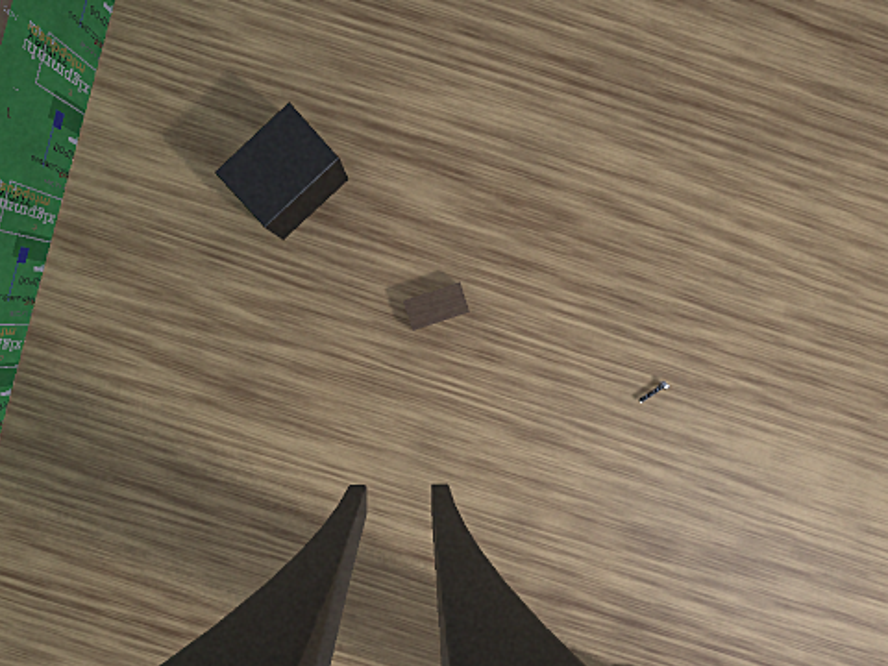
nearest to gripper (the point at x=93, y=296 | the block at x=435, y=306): the block at x=435, y=306
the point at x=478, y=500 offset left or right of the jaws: right by 0.056 m
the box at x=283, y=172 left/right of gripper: left
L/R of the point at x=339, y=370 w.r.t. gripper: left
